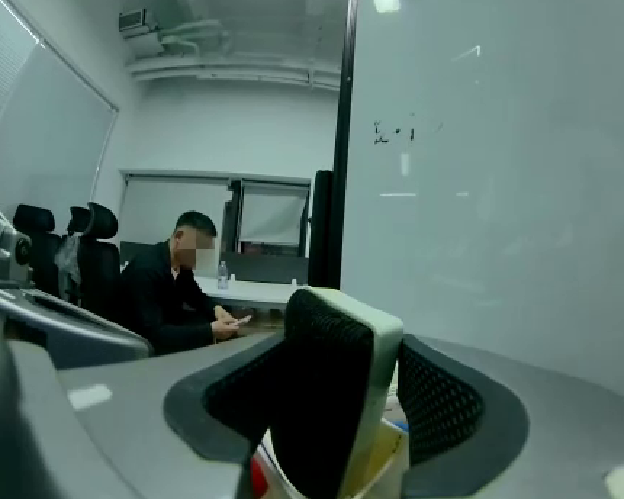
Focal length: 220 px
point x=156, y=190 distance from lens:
81.6 in
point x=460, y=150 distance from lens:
4.4 in
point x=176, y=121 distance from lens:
77.5 in
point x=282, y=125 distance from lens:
79.5 in
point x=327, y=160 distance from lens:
81.4 in
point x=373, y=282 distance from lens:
6.7 in
